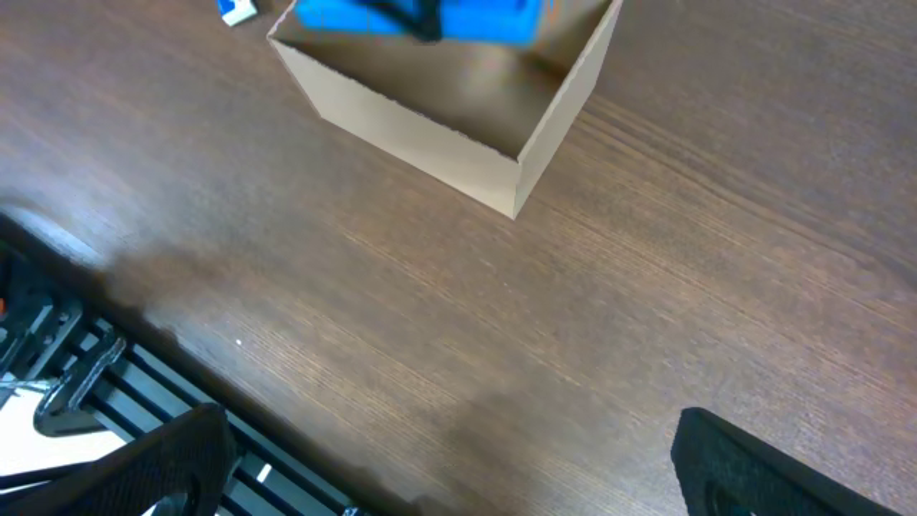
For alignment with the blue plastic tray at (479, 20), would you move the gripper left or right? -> right
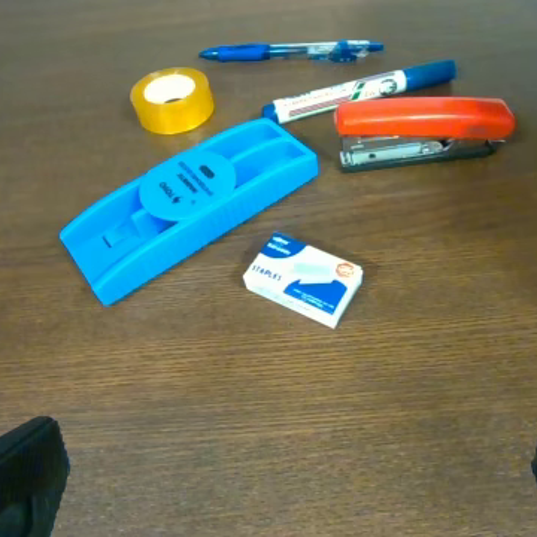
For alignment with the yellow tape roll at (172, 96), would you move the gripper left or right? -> left
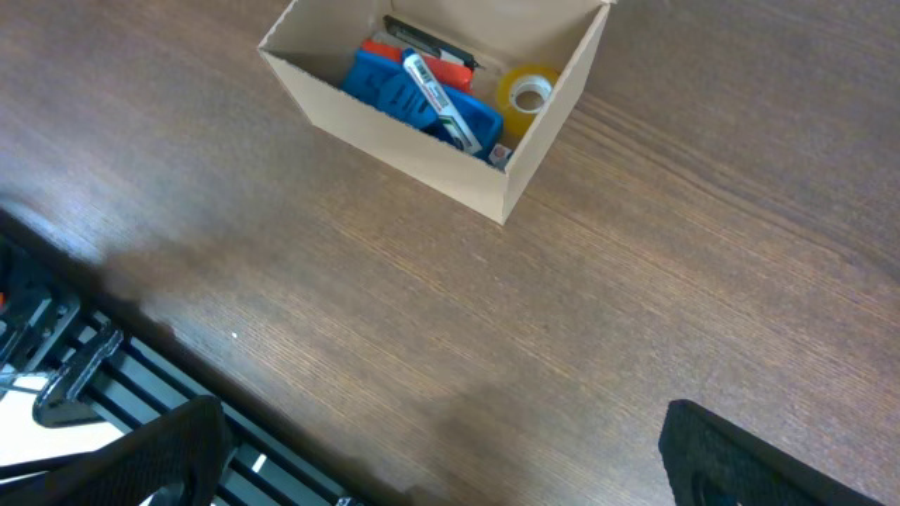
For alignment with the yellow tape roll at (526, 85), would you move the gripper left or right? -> right
